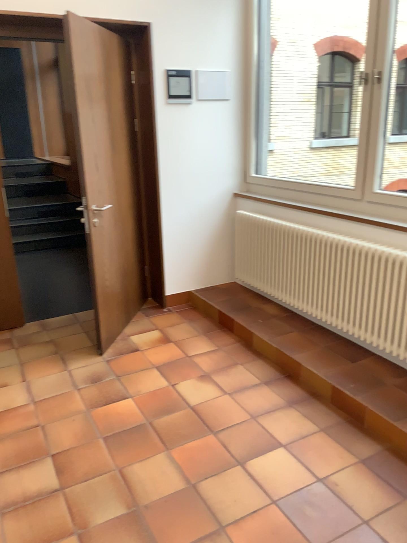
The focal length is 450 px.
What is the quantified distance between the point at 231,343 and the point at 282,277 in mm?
614

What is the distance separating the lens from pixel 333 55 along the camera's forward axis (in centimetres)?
420

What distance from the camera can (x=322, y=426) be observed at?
232 cm

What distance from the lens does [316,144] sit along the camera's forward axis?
4.34 meters

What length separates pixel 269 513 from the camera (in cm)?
179

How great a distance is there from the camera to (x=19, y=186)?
3496mm

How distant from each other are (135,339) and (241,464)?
147cm

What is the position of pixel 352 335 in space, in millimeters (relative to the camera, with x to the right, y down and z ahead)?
(936, 436, 2812)

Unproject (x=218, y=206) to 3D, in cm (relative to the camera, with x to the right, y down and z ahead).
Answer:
(14, -52, 390)

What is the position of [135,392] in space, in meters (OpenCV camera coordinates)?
(-0.39, 0.75, 2.64)

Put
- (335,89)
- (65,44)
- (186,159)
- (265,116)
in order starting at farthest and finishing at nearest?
(335,89) → (265,116) → (186,159) → (65,44)

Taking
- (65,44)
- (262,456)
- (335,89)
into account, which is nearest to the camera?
(262,456)

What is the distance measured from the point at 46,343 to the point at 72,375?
0.55m

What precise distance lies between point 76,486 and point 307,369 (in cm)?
140

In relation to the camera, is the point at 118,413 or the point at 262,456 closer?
the point at 262,456

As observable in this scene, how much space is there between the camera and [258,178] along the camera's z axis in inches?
147

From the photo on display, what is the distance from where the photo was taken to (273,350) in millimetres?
2912

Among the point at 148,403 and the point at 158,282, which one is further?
the point at 158,282

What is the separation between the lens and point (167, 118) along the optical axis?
3.46 metres

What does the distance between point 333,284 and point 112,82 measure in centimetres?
204

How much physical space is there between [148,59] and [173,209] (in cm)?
115

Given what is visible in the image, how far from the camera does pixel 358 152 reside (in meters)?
2.77

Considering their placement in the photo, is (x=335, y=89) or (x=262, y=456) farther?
(x=335, y=89)
